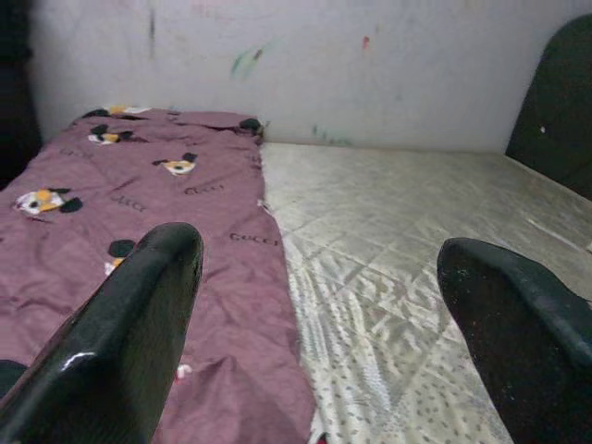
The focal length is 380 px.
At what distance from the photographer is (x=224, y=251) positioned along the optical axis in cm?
73.5

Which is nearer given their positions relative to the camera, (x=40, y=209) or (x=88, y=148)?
(x=40, y=209)

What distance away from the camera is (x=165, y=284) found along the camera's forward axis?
0.248 ft

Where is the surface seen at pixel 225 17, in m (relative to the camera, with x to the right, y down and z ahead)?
(-0.243, -0.672, 1.241)

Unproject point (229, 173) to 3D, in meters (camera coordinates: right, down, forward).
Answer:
(-0.191, -0.131, 1.045)

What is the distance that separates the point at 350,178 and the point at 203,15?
717 mm

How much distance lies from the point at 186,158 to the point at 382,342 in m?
0.771

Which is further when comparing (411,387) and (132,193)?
(132,193)

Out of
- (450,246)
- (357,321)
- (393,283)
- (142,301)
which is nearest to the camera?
(142,301)

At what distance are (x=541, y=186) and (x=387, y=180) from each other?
1.945 feet

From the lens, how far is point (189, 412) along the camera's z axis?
0.379 meters

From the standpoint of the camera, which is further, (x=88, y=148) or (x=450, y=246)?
(x=88, y=148)

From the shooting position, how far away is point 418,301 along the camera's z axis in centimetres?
70.7

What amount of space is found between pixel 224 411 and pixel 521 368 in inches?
14.52

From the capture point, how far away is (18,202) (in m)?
0.815

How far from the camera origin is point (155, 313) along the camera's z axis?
71 mm

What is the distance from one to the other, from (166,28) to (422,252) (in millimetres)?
1066

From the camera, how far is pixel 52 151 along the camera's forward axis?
104.1 centimetres

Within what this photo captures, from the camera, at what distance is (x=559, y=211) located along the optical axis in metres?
1.166

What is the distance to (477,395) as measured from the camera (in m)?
0.535

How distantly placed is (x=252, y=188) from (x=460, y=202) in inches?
24.83

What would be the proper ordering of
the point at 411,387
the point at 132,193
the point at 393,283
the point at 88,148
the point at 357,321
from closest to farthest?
the point at 411,387 → the point at 357,321 → the point at 393,283 → the point at 132,193 → the point at 88,148

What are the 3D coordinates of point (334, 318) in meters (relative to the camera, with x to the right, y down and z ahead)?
(0.060, 0.166, 0.640)
